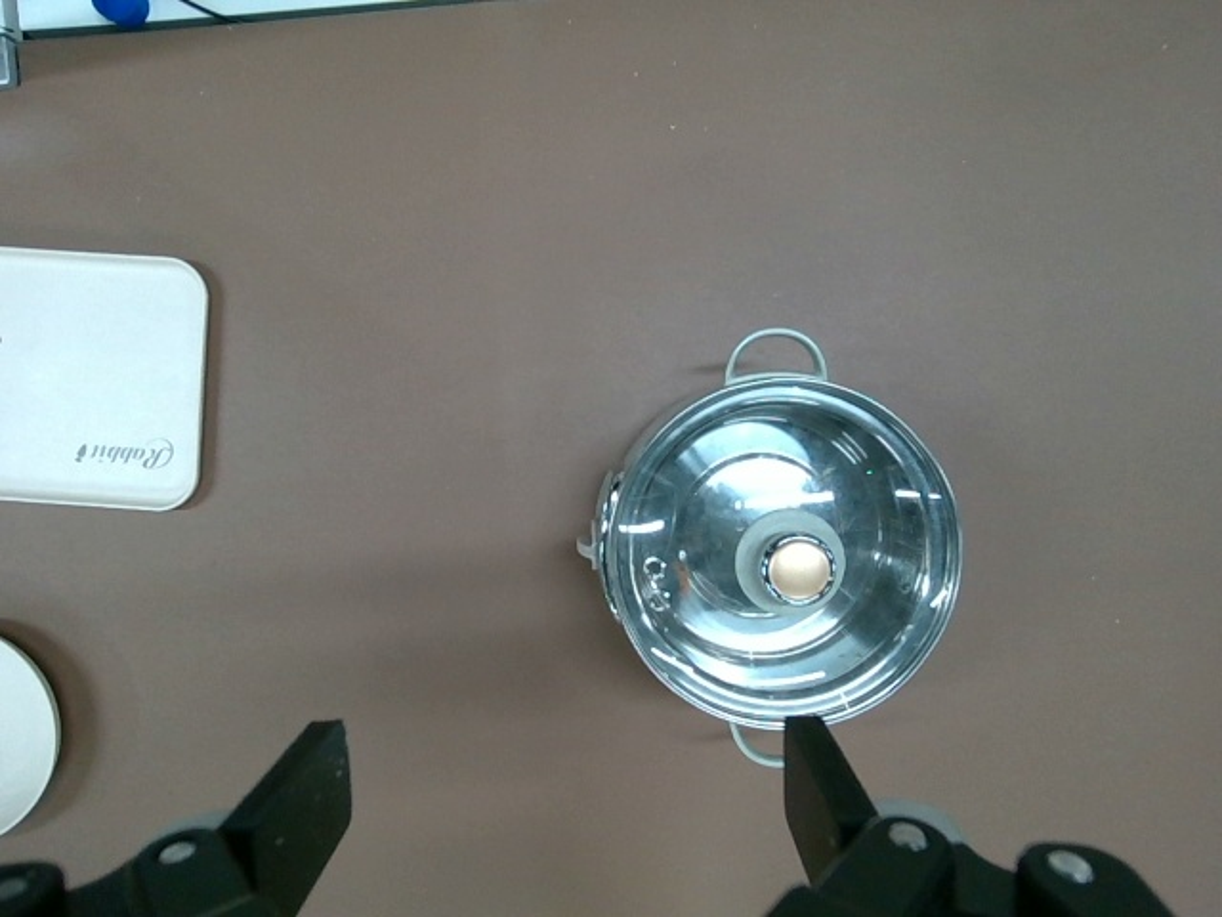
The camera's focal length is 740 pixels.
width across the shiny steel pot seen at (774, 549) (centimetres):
24.9
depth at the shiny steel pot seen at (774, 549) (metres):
0.461
